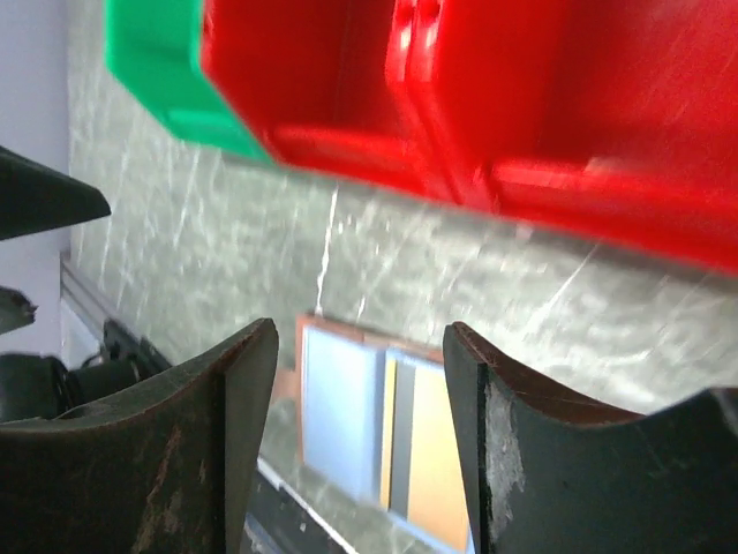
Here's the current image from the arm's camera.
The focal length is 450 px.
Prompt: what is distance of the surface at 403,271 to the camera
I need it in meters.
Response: 0.240 meters

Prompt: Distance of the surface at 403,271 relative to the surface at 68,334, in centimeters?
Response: 64.8 centimeters

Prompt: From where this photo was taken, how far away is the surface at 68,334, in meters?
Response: 0.671 meters

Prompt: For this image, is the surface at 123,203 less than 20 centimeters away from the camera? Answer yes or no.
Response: no

